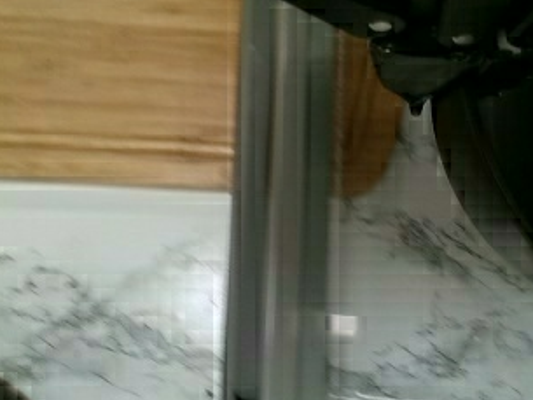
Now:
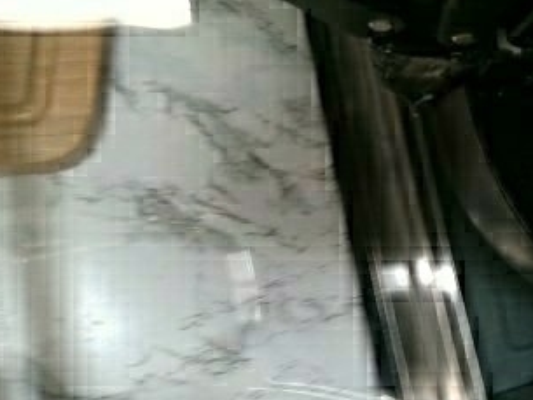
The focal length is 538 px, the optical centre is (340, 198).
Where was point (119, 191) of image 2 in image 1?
[391, 218]
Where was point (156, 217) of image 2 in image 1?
[413, 243]
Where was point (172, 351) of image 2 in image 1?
[407, 349]
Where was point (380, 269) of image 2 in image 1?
out of view
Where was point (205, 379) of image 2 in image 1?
[428, 378]
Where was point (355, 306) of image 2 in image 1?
out of view
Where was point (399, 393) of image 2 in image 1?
out of view
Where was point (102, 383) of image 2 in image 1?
[355, 360]
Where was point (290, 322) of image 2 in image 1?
[503, 348]
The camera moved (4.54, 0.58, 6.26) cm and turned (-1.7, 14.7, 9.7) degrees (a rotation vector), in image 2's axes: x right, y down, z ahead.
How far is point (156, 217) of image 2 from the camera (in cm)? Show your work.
In image 1: (413, 243)
Lens distortion: small
With the camera's turn undone = (413, 243) rotated by (1.7, -14.7, -9.7) degrees = (280, 226)
Parallax in x = 280 - 156 = 124 px
Pixels from centre = 280 - 340 = -60 px
Depth = (focal length * move right - pixels from centre * move ahead) / parallax = (538 * 4.54 - (-60) * 6.26) / 124 = (2442.52 - (-375.6)) / 124 = 2818.12 / 124 = 22.7 cm
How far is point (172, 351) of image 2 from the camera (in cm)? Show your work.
In image 1: (407, 349)
Lens distortion: small
With the camera's turn undone = (407, 349) rotated by (1.7, -14.7, -9.7) degrees = (292, 330)
Parallax in x = 292 - 172 = 120 px
Pixels from centre = 292 - 340 = -48 px
Depth = (focal length * move right - pixels from centre * move ahead) / parallax = (538 * 4.54 - (-48) * 6.26) / 120 = (2442.52 - (-300.48)) / 120 = 2743 / 120 = 22.9 cm
